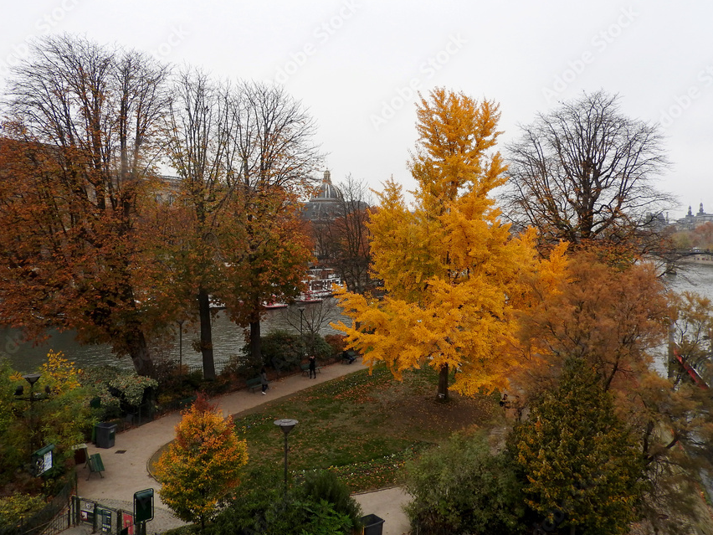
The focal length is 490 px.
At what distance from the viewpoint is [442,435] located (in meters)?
16.5

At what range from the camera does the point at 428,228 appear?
16082 mm

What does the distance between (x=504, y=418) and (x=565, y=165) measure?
1885 centimetres

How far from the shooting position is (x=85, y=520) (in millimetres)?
11349

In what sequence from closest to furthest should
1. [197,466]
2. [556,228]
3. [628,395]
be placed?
[197,466] < [628,395] < [556,228]

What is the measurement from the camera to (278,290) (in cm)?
2234

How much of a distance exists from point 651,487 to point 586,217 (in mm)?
18483

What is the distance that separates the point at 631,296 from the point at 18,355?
3484cm

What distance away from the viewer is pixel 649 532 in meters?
12.5

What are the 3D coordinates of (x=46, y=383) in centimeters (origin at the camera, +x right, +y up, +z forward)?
(-832, -311, 1333)

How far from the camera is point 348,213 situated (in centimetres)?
4180

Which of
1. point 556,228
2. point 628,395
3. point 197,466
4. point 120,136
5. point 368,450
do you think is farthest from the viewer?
point 556,228

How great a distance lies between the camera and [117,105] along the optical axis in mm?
19541

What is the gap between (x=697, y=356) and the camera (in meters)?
11.9

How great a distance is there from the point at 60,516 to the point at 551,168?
27944 mm

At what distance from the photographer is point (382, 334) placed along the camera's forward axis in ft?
51.5

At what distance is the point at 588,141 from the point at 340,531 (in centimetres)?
2486

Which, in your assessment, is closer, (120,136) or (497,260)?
(497,260)

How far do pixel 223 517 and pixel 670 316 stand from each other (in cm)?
1150

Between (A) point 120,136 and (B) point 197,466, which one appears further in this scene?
(A) point 120,136

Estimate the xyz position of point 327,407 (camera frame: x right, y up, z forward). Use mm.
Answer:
(-1110, -5393, 19149)

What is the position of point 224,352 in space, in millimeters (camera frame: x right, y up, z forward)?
(-8797, -5617, 32971)

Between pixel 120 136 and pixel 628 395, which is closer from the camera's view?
pixel 628 395
